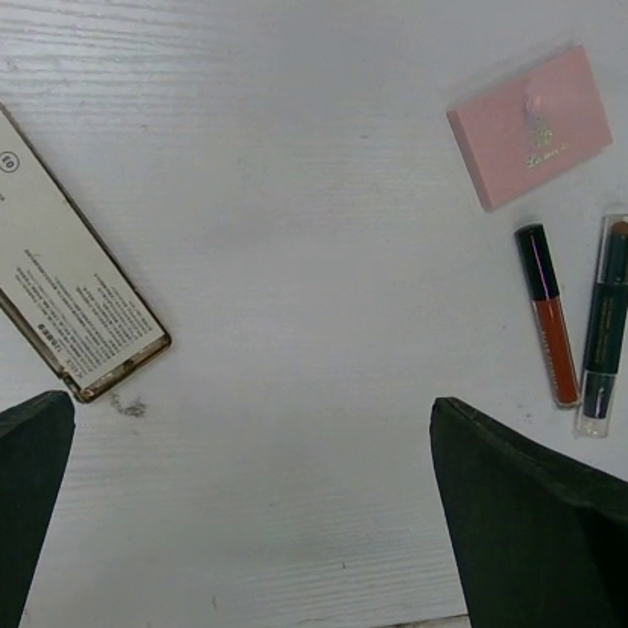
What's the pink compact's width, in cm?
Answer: It measures about 5.2 cm.
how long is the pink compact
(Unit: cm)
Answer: Approximately 7.6 cm.
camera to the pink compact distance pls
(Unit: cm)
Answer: Its depth is about 28.8 cm.
